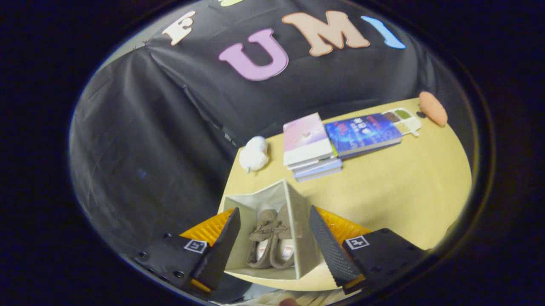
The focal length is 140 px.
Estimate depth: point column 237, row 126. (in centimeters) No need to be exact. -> 89 cm, roughly.
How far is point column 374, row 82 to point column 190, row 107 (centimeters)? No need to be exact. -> Approximately 105 cm.
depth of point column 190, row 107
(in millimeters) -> It's about 681 mm away.
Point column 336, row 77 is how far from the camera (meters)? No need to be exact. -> Close to 0.53 m.
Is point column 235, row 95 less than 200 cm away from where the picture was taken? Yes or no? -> Yes
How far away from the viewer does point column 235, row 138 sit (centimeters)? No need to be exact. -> Somewhere near 98 cm.
